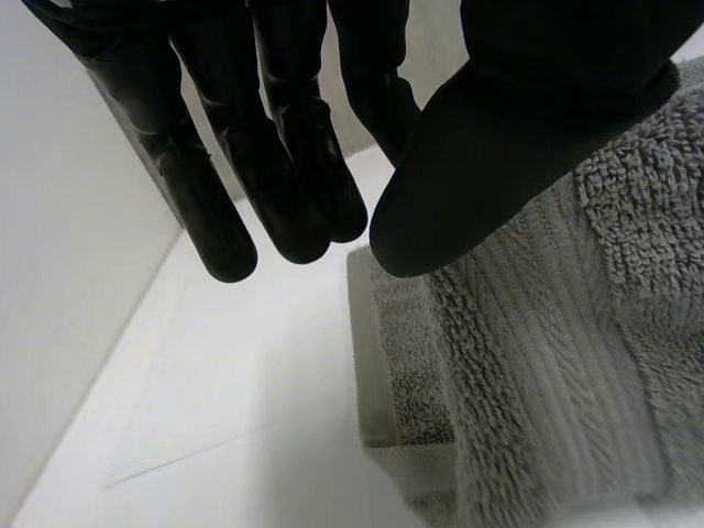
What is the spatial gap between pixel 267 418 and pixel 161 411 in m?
0.104

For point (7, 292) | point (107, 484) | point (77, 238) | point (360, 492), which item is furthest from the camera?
point (77, 238)

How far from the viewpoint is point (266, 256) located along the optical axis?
0.493 metres

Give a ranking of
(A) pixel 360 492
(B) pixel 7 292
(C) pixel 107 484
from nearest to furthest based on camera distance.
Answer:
(A) pixel 360 492, (C) pixel 107 484, (B) pixel 7 292

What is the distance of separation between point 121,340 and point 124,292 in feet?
0.247

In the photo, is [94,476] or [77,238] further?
[77,238]

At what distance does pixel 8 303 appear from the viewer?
360 millimetres

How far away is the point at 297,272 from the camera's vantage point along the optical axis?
0.433 meters

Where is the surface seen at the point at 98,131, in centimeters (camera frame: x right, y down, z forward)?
(-35.1, -18.8, 59.0)

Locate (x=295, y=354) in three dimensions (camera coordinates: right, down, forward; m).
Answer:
(-0.043, 0.065, 0.321)

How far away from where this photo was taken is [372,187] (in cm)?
59.4

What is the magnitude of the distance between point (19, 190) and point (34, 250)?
0.207ft

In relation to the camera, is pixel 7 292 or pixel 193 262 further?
pixel 193 262

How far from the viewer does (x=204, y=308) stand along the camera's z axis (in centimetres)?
44.1

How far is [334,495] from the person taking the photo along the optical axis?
21.6 centimetres

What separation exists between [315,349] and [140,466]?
0.458 ft

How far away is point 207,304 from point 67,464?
0.179 m

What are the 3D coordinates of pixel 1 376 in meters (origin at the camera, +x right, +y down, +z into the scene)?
(-0.270, 0.084, 0.329)

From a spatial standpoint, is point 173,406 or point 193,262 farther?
point 193,262

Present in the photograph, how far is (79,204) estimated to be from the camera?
49.7 centimetres

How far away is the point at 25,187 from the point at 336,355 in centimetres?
36.6

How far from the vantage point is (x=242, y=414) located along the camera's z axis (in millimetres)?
288

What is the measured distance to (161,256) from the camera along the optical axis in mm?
625
